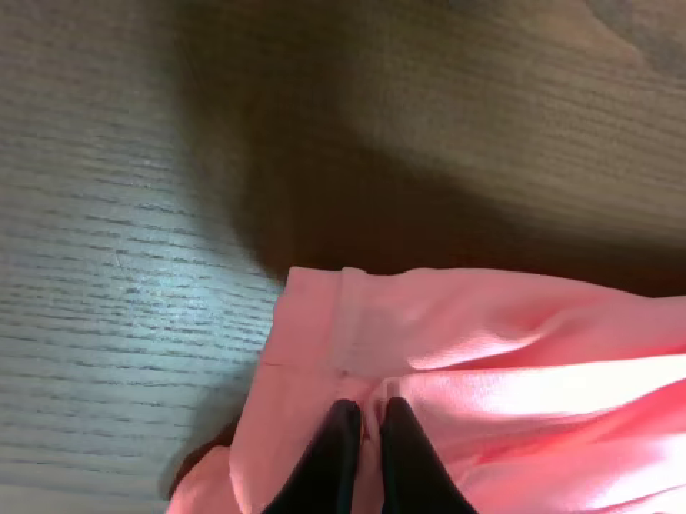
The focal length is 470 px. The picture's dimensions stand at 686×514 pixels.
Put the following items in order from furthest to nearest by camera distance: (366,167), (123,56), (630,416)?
(630,416)
(366,167)
(123,56)

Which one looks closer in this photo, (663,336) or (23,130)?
(23,130)

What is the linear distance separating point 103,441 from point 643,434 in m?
0.198

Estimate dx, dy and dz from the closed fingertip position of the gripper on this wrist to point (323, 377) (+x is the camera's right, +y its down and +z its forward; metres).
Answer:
(-0.008, 0.000, 0.037)

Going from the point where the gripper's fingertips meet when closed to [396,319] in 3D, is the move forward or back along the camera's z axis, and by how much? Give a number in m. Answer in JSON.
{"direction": "forward", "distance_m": 0.043}

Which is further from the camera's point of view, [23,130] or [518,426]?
[518,426]

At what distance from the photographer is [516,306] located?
14.8 centimetres

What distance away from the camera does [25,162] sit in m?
0.128

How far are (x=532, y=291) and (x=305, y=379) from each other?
0.078 meters

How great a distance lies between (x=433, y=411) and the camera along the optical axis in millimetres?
145

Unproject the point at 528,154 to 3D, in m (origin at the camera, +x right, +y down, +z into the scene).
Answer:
(0.062, -0.034, 0.152)

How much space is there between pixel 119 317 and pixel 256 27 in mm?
95

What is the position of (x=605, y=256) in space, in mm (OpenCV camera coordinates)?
(98, 0, 169)

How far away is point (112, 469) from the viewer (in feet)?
0.526

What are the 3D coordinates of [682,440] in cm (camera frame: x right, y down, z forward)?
(13.6, 7.4, 17.8)

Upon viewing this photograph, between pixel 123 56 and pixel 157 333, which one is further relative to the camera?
pixel 157 333

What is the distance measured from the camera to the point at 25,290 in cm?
13.8

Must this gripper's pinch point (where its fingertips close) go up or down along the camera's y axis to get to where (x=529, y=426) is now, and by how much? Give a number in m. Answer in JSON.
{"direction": "down", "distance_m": 0.026}

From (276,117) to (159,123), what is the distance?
0.032 meters

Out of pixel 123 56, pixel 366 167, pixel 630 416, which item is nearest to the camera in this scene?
pixel 123 56

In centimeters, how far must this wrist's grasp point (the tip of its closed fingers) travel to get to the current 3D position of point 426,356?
5.0

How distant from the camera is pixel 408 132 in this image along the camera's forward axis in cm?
14.3

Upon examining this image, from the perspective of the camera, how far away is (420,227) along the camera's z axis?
0.153 meters

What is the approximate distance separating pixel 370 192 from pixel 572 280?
7.6cm

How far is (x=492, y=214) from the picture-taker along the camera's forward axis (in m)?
0.156

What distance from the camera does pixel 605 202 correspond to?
6.37 inches

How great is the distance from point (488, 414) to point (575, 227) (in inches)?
2.87
